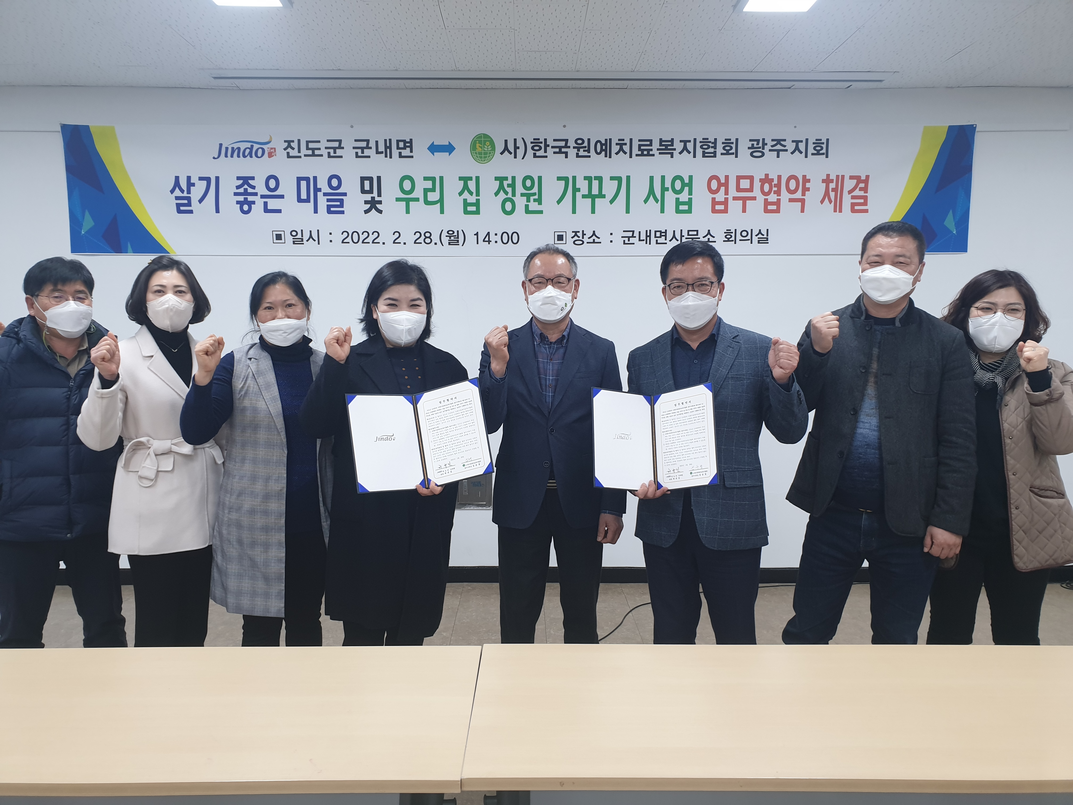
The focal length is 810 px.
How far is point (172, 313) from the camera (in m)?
2.433
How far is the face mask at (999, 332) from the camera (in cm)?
238.0
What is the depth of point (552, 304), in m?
2.502
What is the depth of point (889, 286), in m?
2.362
